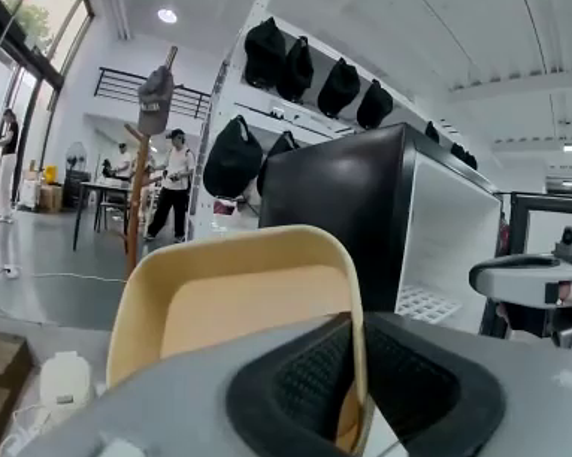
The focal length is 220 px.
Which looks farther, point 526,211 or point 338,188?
point 526,211

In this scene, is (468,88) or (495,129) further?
(495,129)

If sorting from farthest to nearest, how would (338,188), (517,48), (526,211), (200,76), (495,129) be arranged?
(200,76) → (495,129) → (517,48) → (526,211) → (338,188)

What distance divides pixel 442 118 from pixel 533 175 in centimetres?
295.4

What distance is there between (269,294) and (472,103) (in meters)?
3.60

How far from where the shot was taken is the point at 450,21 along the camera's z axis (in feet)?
3.58

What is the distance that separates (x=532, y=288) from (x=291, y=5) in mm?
2235

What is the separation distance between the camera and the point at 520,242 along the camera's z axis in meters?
0.30

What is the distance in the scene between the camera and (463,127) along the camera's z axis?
2.53 m

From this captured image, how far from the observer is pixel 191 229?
2.617 ft

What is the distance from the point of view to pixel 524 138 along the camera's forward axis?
230.6cm

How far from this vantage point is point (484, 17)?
86.0cm

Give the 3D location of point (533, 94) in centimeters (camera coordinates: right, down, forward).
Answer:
(284.9, -159.7, 132.3)

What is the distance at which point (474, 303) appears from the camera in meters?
0.39

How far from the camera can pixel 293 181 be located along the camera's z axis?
0.35 m

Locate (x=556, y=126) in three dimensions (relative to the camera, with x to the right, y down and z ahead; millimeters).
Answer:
(3972, -1509, 1584)

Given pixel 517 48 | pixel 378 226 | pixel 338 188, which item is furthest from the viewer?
pixel 517 48

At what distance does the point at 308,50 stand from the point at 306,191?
0.80m

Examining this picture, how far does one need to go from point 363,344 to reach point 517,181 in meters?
5.66

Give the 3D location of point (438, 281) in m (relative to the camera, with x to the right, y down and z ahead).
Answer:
(0.368, 0.145, 0.472)

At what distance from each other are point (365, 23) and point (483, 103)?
6.841 ft

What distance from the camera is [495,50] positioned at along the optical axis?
3.662 ft

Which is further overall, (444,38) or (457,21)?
(444,38)
